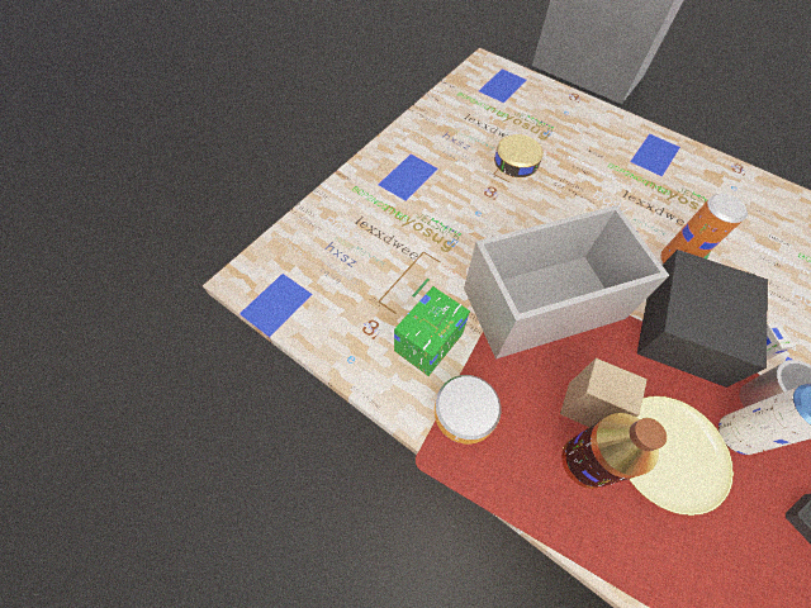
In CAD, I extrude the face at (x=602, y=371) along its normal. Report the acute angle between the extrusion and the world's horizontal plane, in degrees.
90
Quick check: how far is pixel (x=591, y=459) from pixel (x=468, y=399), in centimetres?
15.6
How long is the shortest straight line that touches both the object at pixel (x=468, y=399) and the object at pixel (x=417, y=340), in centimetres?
2.7
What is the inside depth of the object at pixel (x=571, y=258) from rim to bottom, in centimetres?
11.4
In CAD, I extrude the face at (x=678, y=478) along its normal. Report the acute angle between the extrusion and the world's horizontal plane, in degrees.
90
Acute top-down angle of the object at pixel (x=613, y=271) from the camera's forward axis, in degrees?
70
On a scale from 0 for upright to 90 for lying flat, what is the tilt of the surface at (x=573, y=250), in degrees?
0
